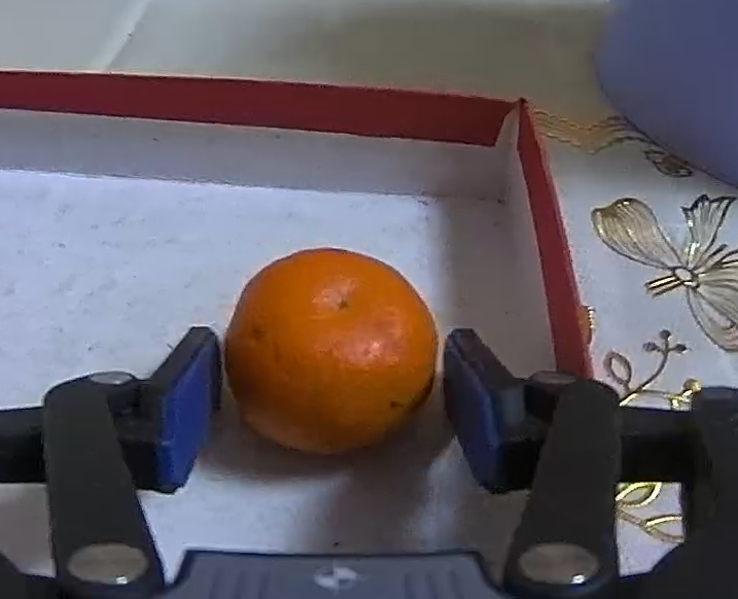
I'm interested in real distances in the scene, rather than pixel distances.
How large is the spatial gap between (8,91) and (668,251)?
8.13 inches

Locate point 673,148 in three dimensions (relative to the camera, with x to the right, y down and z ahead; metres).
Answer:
(0.108, -0.050, 0.253)

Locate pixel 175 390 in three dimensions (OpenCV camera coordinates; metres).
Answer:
(-0.027, 0.014, 0.107)

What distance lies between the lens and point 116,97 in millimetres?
211

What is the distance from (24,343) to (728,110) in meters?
0.227

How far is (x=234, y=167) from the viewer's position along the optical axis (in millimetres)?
221

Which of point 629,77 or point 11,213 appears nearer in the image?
point 11,213

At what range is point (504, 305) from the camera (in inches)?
7.66

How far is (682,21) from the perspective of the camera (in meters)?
0.233

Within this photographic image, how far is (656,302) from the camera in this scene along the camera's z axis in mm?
204

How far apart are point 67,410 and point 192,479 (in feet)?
0.253

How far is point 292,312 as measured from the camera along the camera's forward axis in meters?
0.145

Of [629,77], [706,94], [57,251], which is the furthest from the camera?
[629,77]

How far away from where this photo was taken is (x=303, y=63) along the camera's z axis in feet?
0.940

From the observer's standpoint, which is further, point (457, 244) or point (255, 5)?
point (255, 5)

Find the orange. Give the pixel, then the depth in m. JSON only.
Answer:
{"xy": [330, 350], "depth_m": 0.145}

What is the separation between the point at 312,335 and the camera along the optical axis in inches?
5.70

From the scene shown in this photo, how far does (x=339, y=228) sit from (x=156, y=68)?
122 millimetres
